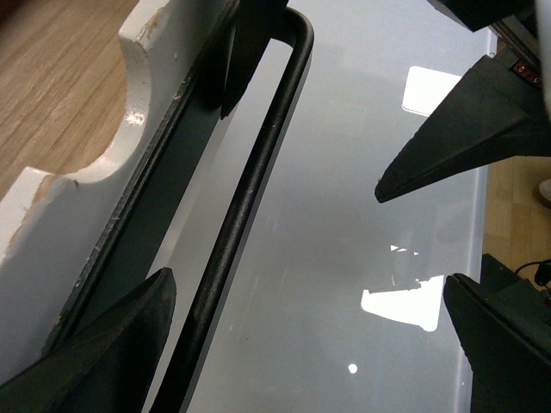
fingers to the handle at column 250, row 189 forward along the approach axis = 1.3 centimeters
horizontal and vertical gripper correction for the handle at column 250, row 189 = 1.6 centimeters left, 2.4 centimeters up
